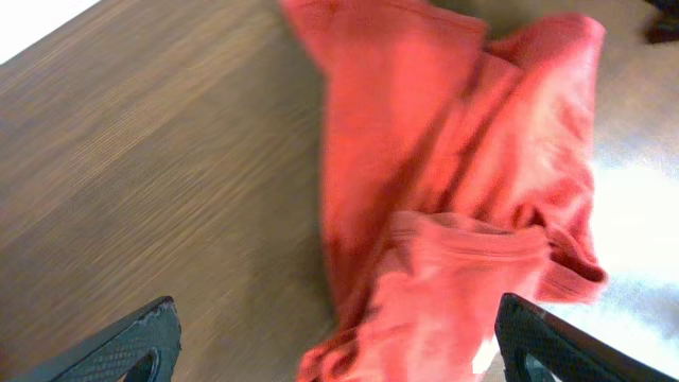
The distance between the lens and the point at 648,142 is 13.5in.
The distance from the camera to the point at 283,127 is 12.8in.
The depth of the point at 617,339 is 11.9in.
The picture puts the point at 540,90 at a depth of 12.0in.
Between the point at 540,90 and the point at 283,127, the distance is 9.2in.
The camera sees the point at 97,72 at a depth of 12.8in.
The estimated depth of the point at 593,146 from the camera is 13.4in.
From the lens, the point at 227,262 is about 11.7in away.
